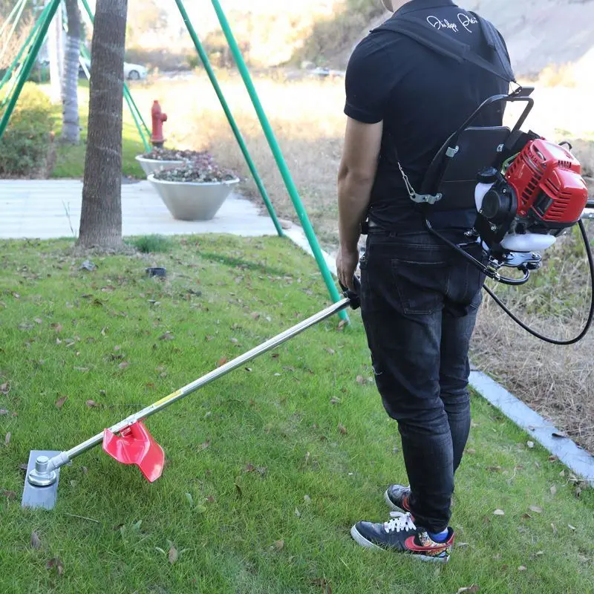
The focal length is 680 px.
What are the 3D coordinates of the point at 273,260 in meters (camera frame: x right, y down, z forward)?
(-0.24, -0.37, 6.90)

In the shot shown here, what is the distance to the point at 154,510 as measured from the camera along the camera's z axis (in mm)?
2703

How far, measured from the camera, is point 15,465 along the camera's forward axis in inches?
113

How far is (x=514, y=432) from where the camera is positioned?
4145mm

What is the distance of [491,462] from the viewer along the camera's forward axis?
367 centimetres

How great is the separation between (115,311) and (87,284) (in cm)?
66

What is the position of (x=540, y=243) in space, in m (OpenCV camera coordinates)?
(0.76, -0.17, 2.10)

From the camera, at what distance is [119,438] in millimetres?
2695

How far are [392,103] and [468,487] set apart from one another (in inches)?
80.1

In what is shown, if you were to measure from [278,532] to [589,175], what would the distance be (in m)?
8.59

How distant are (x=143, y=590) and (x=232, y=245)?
17.3 feet

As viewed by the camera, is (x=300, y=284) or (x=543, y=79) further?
(x=543, y=79)

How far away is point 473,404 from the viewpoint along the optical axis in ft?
14.6

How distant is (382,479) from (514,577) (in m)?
0.73

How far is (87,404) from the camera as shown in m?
3.40

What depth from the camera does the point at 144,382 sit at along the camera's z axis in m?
3.74

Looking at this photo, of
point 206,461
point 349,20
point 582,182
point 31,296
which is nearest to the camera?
point 582,182

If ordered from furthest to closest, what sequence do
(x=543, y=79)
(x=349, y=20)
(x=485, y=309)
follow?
(x=349, y=20) > (x=543, y=79) > (x=485, y=309)

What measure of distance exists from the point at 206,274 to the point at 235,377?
223cm

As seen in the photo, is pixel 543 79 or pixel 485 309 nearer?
pixel 485 309

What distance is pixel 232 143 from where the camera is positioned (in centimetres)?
1314

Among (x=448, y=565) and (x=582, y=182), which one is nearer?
(x=582, y=182)

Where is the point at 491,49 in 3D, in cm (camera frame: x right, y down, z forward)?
(63, -80, 218)
